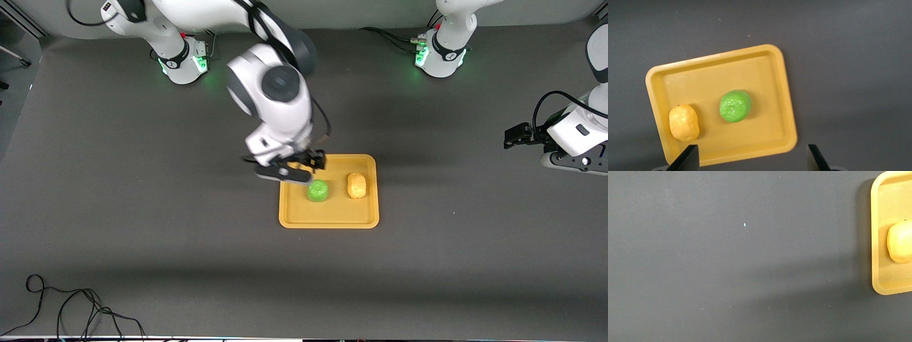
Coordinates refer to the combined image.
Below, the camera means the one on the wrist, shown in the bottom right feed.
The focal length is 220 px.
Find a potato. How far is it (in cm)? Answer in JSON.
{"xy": [903, 241], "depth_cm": 44.2}
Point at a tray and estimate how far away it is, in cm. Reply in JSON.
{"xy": [878, 243], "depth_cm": 48.5}
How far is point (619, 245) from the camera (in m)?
0.475
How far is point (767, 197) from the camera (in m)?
0.458
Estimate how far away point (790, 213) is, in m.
0.467
